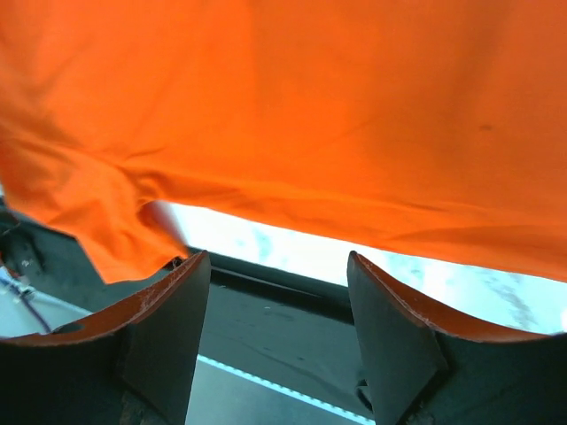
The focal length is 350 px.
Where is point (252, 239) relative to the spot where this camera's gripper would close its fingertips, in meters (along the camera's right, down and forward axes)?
(-0.021, 0.000, 0.121)

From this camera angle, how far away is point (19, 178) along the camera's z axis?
32.7cm

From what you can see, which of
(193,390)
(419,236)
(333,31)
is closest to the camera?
(333,31)

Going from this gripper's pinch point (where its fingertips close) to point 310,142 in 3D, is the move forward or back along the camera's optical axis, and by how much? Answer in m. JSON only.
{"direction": "forward", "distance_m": 0.059}

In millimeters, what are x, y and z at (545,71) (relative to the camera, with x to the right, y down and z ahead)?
(115, -62, 149)

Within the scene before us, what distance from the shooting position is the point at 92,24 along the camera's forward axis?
0.225 m

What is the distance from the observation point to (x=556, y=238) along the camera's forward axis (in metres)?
0.181

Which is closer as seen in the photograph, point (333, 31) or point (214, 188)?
point (333, 31)

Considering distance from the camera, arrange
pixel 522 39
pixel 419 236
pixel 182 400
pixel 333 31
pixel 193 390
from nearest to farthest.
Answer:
1. pixel 182 400
2. pixel 522 39
3. pixel 333 31
4. pixel 419 236
5. pixel 193 390

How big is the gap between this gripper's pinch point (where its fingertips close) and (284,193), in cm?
9.2

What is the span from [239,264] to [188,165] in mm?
96

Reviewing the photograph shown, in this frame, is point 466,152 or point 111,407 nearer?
point 111,407

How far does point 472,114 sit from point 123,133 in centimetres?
23.4

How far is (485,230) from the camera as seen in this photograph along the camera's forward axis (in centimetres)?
19.4

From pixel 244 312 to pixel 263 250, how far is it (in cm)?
8.0

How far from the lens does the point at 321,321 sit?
11.17 inches

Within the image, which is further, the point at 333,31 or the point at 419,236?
the point at 419,236

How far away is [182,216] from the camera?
289mm

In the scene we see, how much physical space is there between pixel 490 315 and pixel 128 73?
288 millimetres

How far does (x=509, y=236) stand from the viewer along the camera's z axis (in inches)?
7.49

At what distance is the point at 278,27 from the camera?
0.182 m

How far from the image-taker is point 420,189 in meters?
0.197

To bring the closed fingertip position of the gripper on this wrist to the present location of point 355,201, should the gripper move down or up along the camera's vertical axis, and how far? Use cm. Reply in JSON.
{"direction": "up", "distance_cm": 2.8}

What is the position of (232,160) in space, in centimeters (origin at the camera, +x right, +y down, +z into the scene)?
(-3.4, -3.6, 23.6)

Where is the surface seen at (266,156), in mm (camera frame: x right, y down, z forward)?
(-10, -37, 225)

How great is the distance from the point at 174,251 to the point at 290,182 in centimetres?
13.9
